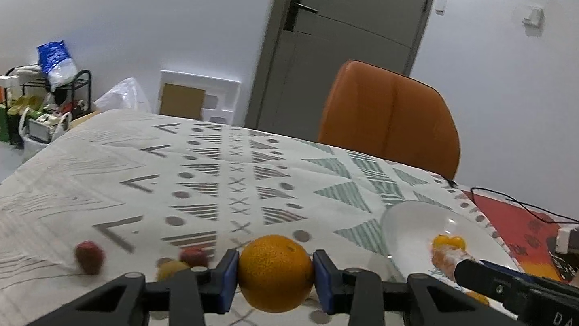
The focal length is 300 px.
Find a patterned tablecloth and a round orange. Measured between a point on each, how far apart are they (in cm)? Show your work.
Patterned tablecloth: pixel (200, 173), depth: about 36.2 cm
Round orange: pixel (274, 273), depth: about 12.3 cm
Difference in the image plane: about 10.7 cm
Depth difference = 36.2 - 12.3 = 23.9 cm
Distance = sqrt(difference in the image plane^2 + depth difference^2) = sqrt(10.7^2 + 23.9^2) = 26.2 cm
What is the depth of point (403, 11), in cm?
144.3
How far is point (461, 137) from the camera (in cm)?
117.2
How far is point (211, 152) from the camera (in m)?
0.416
